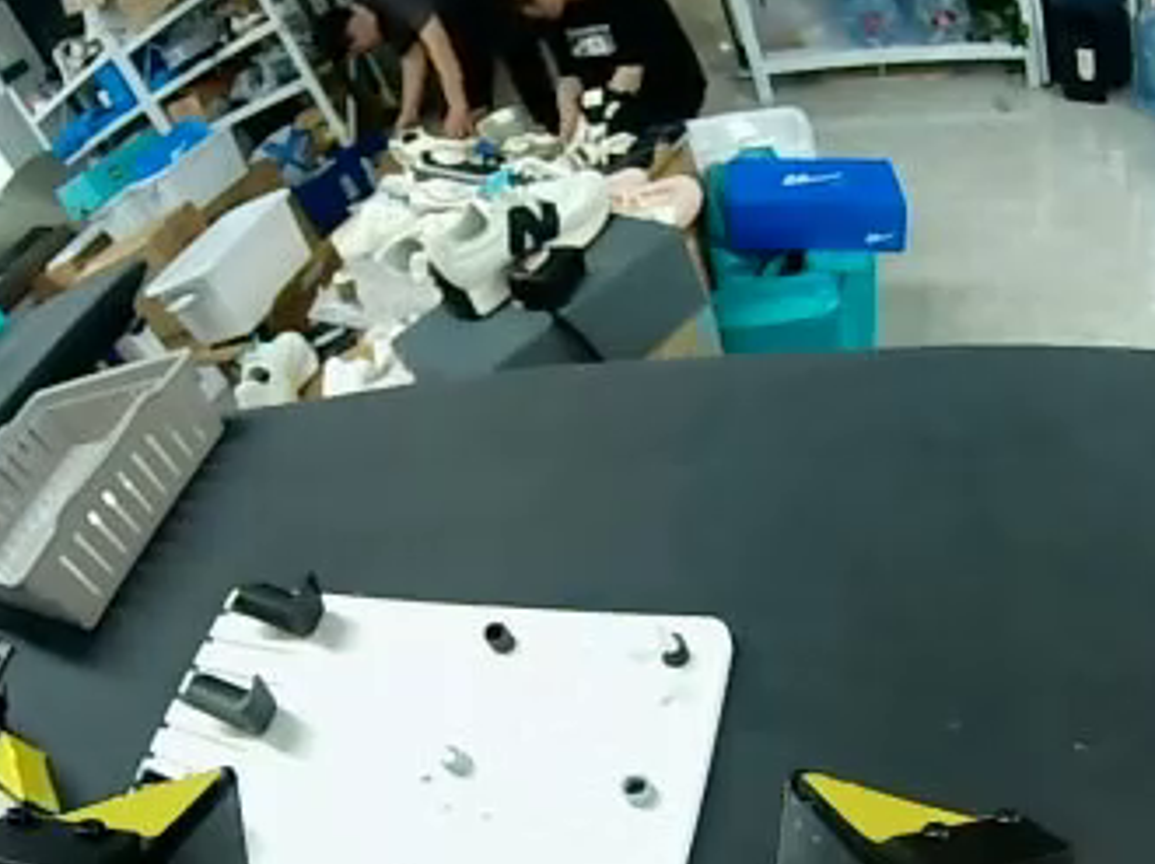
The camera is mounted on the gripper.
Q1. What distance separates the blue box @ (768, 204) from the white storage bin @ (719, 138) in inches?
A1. 15.6 inches

